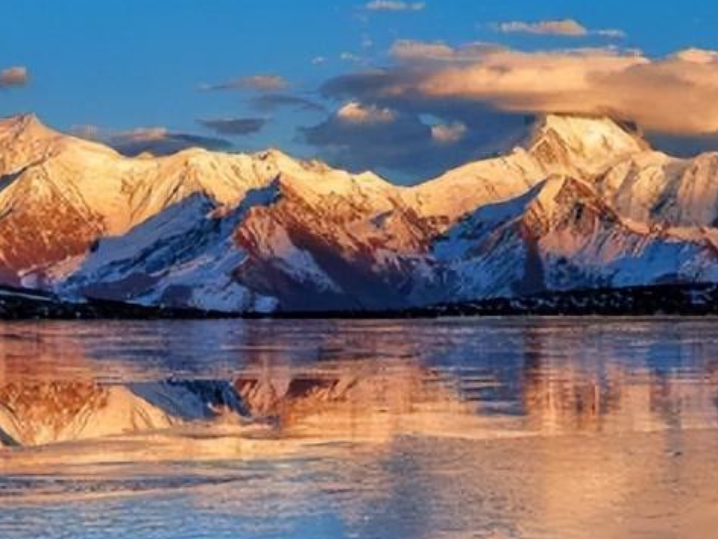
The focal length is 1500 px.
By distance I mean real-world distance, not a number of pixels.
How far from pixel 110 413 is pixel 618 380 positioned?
2656 centimetres

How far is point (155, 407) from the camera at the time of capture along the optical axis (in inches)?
2295

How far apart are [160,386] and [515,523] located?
42869 millimetres

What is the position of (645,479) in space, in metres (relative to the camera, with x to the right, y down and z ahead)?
(6.74, 4.94, 34.72)

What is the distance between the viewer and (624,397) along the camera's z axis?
60076 millimetres

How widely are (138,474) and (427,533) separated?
11604 millimetres

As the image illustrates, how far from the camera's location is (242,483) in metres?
36.1

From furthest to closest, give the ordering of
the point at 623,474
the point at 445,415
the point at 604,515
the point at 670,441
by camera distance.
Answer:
the point at 445,415
the point at 670,441
the point at 623,474
the point at 604,515

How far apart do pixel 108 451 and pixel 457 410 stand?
15.7 metres

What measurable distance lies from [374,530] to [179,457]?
43.8ft

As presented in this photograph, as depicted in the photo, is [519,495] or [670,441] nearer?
[519,495]

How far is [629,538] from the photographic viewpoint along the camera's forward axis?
89.1ft

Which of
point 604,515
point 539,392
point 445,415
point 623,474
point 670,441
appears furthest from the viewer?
point 539,392

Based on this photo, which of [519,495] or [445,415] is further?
[445,415]

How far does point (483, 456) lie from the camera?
130 ft

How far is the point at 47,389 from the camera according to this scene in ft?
223

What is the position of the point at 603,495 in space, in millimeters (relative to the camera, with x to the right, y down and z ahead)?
(5345, 4964, 32409)

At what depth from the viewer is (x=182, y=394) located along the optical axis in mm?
65464

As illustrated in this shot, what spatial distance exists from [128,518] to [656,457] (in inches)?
579

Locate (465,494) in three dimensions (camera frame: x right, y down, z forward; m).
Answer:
(2.34, 4.96, 32.86)

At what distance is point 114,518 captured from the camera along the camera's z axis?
31.0m

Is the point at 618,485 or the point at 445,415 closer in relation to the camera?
the point at 618,485

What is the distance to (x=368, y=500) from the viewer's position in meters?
32.7
